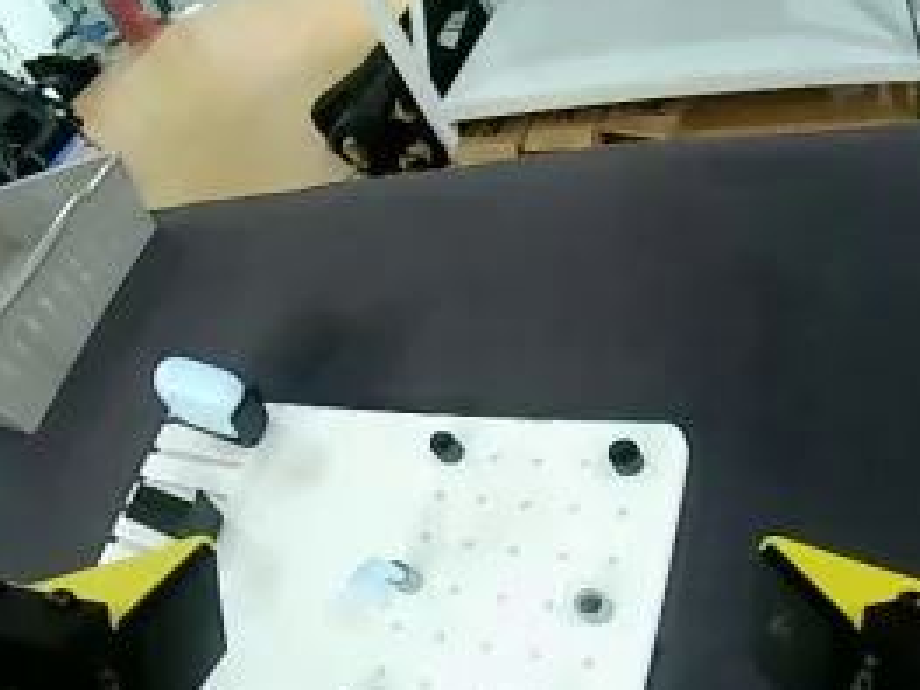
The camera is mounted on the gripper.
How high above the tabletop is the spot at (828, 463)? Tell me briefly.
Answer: Relative to the tabletop, the height of the spot at (828, 463) is 0.0 inches.
